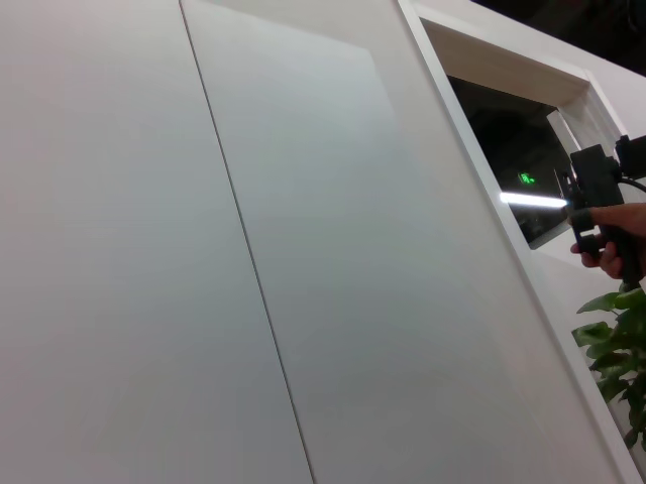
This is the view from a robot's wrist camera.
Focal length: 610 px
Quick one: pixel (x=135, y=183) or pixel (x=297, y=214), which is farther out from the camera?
Pixel (x=297, y=214).
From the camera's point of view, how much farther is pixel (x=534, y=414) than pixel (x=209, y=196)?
0.252 meters.
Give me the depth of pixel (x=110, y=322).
0.657 meters.
